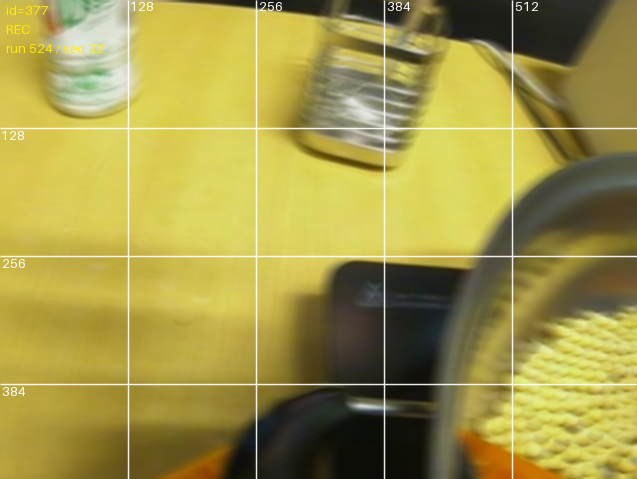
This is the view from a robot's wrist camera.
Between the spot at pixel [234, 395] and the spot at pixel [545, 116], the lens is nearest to the spot at pixel [234, 395].
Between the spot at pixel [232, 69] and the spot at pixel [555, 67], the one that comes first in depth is the spot at pixel [232, 69].
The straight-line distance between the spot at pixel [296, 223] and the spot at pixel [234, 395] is 12.3 cm.
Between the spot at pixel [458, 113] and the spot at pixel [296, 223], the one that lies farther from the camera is the spot at pixel [458, 113].
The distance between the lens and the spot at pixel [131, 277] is 25.8 cm.
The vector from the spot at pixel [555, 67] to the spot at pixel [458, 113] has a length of 21.6 cm.
